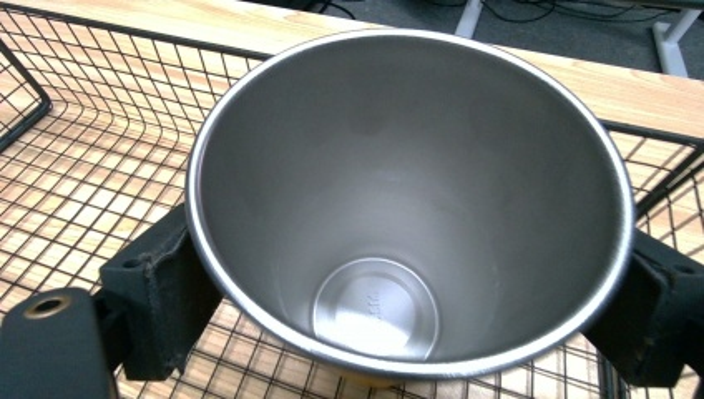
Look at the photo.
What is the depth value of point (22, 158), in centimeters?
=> 22.6
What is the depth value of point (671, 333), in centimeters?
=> 6.3
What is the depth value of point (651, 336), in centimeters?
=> 6.4
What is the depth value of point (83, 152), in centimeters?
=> 22.7
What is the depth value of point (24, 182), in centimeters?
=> 21.5
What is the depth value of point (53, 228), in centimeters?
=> 19.7
